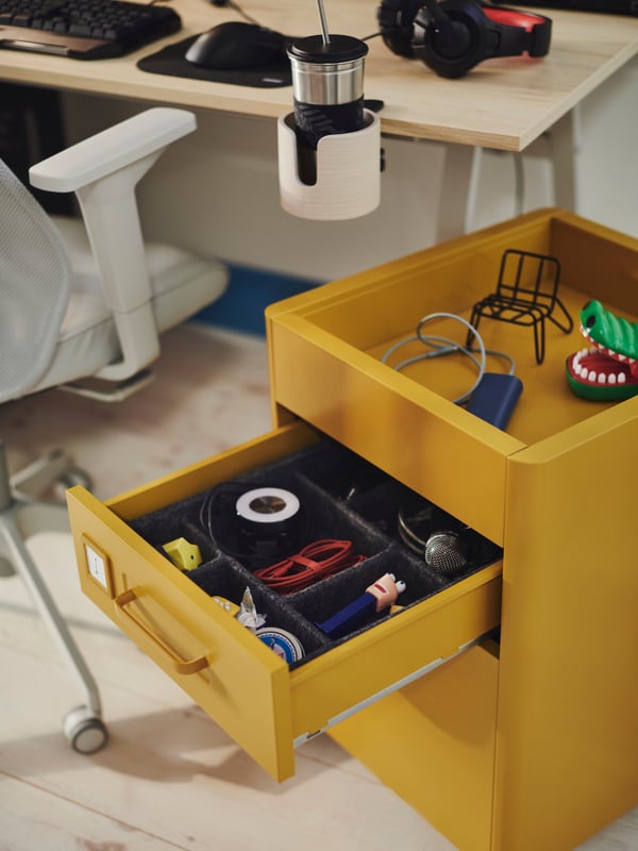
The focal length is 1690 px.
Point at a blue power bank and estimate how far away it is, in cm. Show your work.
Location: (496, 398)
Opposite edges: (481, 418), (511, 376)
Size in the image = sqrt((511 - 481)**2 + (418 - 376)**2) = 52 px
Real size ~ 5.5 cm
Distance from the camera = focal length * real size / size in the image = 1690 * 5.5 / 52 = 178.8 cm
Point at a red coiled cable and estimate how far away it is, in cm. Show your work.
Location: (309, 565)
Opposite edges: (263, 582), (353, 549)
Size in the image = sqrt((353 - 263)**2 + (582 - 549)**2) = 96 px
Real size ~ 10.2 cm
Distance from the camera = focal length * real size / size in the image = 1690 * 10.2 / 96 = 179.6 cm
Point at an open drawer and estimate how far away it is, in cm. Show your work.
Location: (228, 571)
Opposite edges: (78, 549), (492, 629)
Size in the image = sqrt((492 - 78)**2 + (629 - 549)**2) = 422 px
Real size ~ 42.0 cm
Distance from the camera = focal length * real size / size in the image = 1690 * 42.0 / 422 = 168.2 cm
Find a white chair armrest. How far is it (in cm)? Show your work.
Location: (118, 219)
Opposite edges: (114, 126), (124, 379)
Size in the image = sqrt((124 - 114)**2 + (379 - 126)**2) = 253 px
Real size ~ 29.5 cm
Distance from the camera = focal length * real size / size in the image = 1690 * 29.5 / 253 = 197.1 cm
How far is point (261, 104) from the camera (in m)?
1.926
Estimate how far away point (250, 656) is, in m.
1.528
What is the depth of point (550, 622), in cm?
167.5
